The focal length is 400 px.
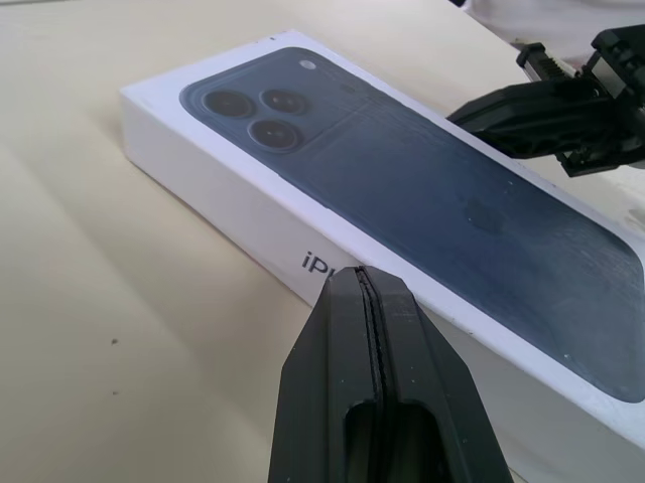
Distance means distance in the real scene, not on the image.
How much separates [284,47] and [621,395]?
16.8 cm

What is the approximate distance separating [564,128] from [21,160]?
21.3 cm

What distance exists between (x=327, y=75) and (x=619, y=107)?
12.5 centimetres

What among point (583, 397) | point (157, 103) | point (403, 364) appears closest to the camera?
point (403, 364)

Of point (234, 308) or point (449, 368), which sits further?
point (234, 308)

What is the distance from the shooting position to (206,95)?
0.429 ft

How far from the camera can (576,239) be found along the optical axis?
143 millimetres

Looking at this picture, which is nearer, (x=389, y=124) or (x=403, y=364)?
(x=403, y=364)

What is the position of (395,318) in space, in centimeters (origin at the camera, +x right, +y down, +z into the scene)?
(1.3, 1.3, 7.1)

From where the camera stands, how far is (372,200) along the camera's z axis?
0.386 feet

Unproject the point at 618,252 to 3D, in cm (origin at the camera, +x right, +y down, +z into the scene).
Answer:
(10.9, 0.3, 14.5)

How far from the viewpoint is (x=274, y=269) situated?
0.437 feet

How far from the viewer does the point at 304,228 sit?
0.367 feet

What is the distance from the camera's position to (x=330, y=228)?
0.356 ft

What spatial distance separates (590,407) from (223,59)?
157mm

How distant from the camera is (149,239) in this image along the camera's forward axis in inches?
5.19

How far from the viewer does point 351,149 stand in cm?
13.2

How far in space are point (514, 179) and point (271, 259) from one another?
0.326 ft

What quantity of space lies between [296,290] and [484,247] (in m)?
0.06

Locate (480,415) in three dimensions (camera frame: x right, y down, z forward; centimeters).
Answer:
(2.4, 2.6, 6.0)

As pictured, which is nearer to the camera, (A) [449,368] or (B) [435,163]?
(A) [449,368]

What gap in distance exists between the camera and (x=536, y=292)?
0.11 m

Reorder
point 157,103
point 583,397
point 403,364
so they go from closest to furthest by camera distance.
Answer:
1. point 403,364
2. point 583,397
3. point 157,103
